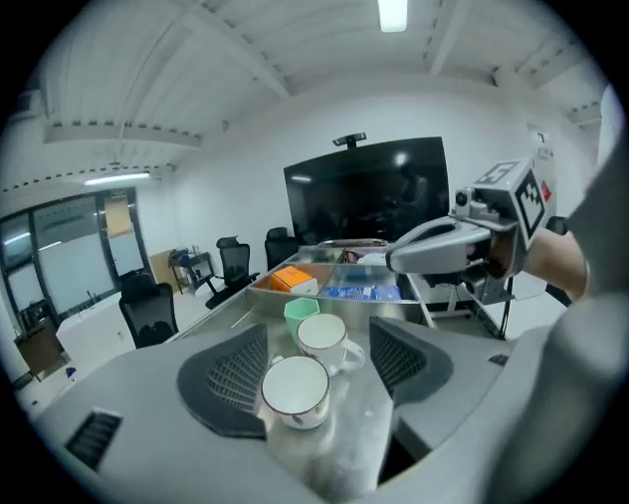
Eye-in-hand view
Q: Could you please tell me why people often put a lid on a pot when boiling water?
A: A lid traps heat, so the water boils faster and uses less energy.
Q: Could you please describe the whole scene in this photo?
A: The photo shows a white-walled room through a wide fisheye lens, with gripper fingers around two white mugs and a green cup on a shiny metallic surface. Behind them is a divided tray holding an orange box and other items, with a second gripper device to the right. A large dark screen and several black office chairs are in the background.
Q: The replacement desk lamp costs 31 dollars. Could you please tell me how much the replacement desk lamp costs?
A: 31 dollars
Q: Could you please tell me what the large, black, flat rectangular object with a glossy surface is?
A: A large display screen
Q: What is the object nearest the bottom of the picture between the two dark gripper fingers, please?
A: It is a white mug with a dark rim.
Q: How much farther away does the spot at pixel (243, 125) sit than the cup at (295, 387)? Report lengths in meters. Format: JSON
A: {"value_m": 1.46}
